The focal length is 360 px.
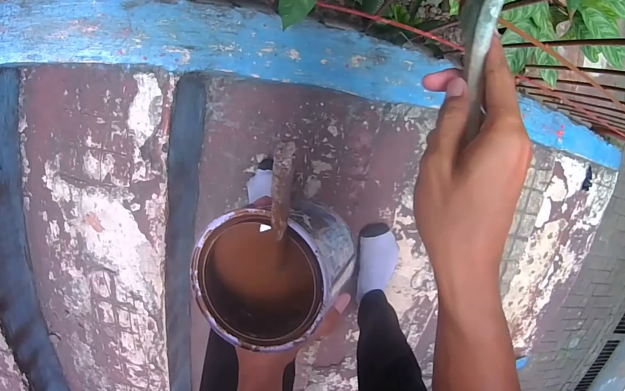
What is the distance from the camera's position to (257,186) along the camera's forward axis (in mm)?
766

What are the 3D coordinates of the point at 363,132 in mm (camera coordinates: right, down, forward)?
(109, -135, 755)

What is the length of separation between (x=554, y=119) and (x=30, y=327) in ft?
5.600

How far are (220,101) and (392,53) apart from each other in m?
0.382

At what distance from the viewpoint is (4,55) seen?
1.304 feet

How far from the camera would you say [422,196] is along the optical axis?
0.217 metres

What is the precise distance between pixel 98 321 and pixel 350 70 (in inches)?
31.37

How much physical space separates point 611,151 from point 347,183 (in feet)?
5.339

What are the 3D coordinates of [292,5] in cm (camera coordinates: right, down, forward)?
(-2.4, -23.5, 39.8)

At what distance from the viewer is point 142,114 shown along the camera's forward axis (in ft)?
1.818

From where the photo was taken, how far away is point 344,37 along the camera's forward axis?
0.650 metres

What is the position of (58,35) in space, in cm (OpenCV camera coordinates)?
(-41.7, -26.6, 43.5)

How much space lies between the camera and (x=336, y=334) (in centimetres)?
113.3

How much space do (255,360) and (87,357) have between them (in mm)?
759

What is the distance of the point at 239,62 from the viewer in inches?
23.34

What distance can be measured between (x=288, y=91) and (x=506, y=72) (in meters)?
0.595

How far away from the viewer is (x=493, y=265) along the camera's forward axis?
0.676ft

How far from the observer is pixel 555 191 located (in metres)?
1.343
